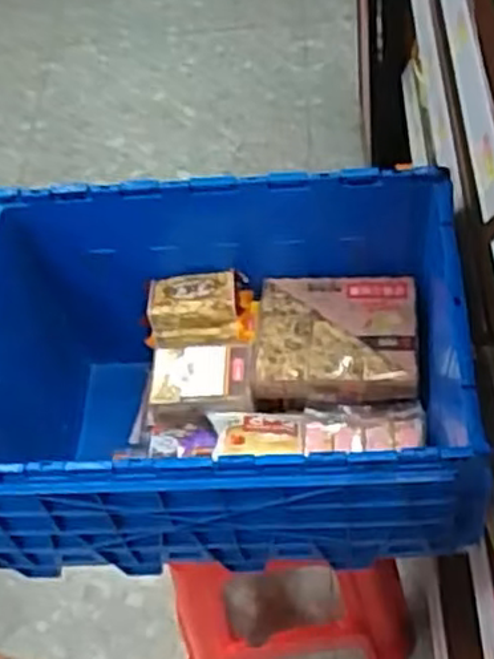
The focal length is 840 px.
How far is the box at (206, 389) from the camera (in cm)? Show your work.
Edge pixels: (148, 385), (250, 385)
Real span ≈ 13.5 cm
Span in the image = 250 - 148 = 102 px
Depth = focal length * real span / span in the image = 840 * 13.5 / 102 = 111.2 cm
